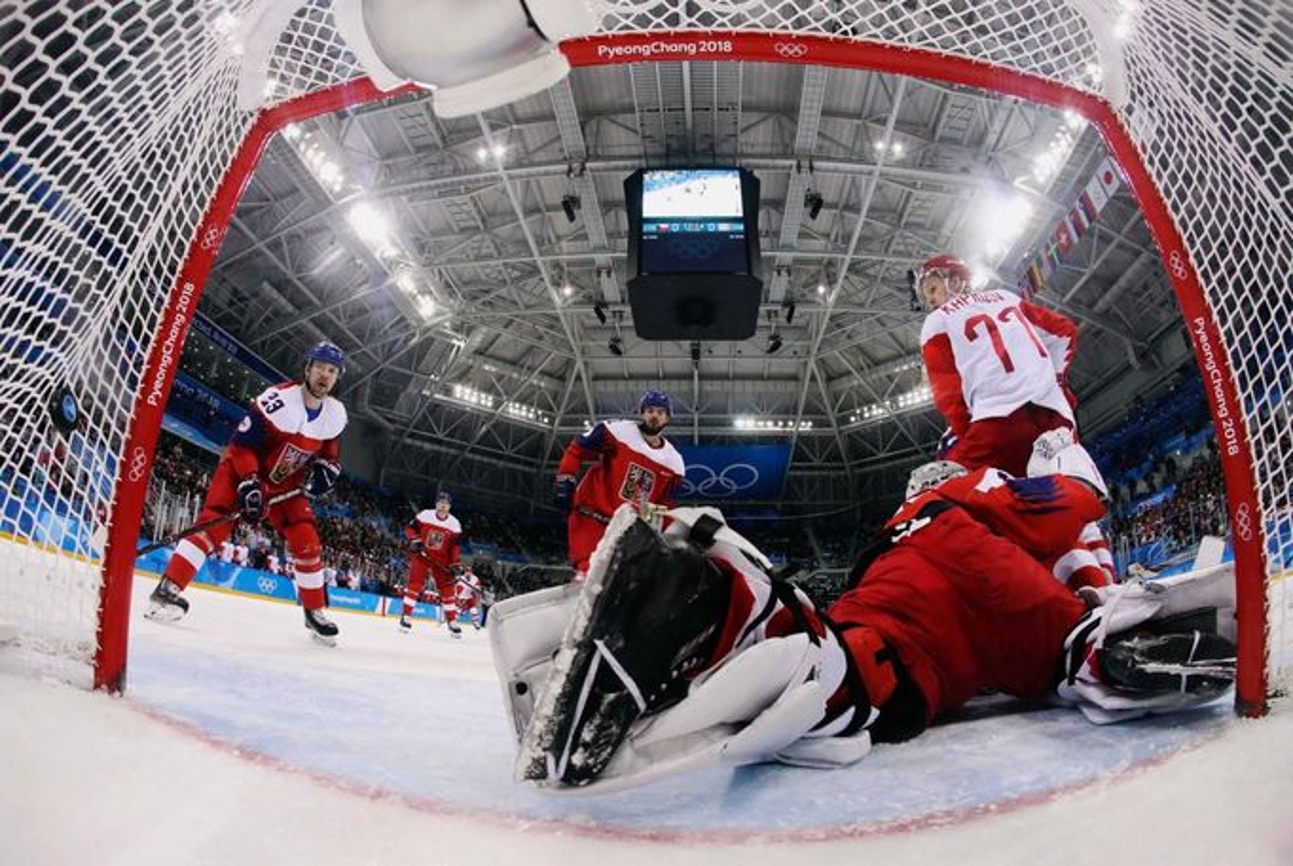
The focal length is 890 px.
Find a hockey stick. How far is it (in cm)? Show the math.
Pixel: (211, 523)
Edges: (135, 552), (302, 489)
Span in the image = √((302 - 135)² + (552 - 489)²) = 178 px
Real span ≈ 70.6 cm
Depth = focal length · real span / span in the image = 890 · 70.6 / 178 = 353.0 cm
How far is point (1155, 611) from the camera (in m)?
1.493
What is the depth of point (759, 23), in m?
1.990
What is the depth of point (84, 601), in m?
1.568
